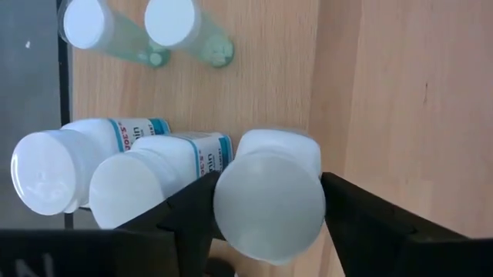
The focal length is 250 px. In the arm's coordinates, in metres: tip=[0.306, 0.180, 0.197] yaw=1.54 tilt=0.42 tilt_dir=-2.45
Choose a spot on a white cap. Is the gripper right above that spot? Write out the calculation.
White cap: pixel (268, 201)
Going straight down, the gripper lands at: (271, 184)
Gap right in the image ≈ 0.004 m
Gap up in the image ≈ -0.001 m
Image right, in the arm's axes = (cos(yaw), sin(yaw)) = (cos(1.54), sin(1.54)) = (0.031, 1.000)
Image up, in the arm's axes = (-sin(yaw), cos(yaw)) = (-1.000, 0.031)
Move = gap right * image right + gap up * image up = 0.004 * (0.031, 1.000) + (-0.001) * (-1.000, 0.031) = (0.001, 0.004) m
Goal = tip + move = (0.306, 0.180) + (0.001, 0.004) = (0.307, 0.184) m
Length of the move = sqrt(0.001^2 + 0.004^2) = 0.004 m
Lined up (within 0.02 m)? 0.004 < 0.02, so yes
